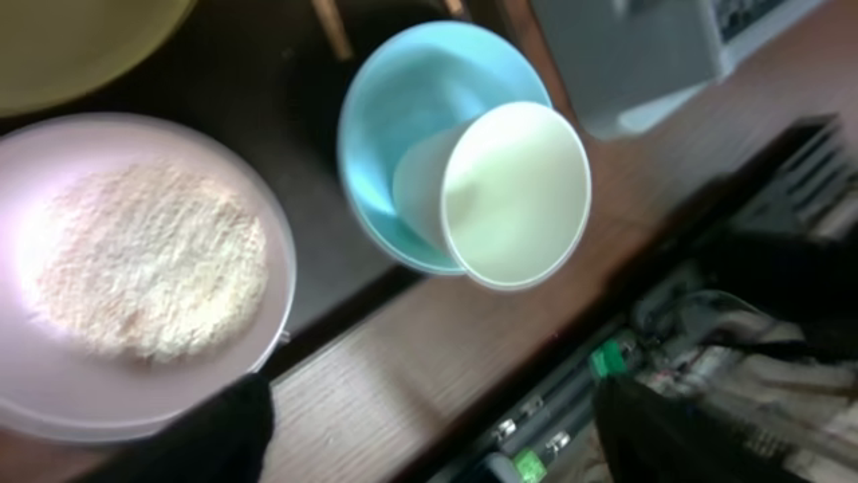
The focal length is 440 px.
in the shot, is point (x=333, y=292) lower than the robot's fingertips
No.
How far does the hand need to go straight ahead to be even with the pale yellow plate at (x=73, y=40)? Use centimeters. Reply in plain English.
The approach depth from the fingertips to the pale yellow plate at (x=73, y=40) is about 12.5 centimeters.
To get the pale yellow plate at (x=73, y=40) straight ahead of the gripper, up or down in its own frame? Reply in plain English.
To aim directly at the pale yellow plate at (x=73, y=40), the end effector must shift, in its own frame, up.
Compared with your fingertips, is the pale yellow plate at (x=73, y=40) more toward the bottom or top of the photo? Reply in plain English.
The pale yellow plate at (x=73, y=40) is nearer the top of the photo than the fingertips.
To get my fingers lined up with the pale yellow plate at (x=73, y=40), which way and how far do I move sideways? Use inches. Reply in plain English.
Measured sideways from the fingers, the position of the pale yellow plate at (x=73, y=40) is 5.8 inches left.
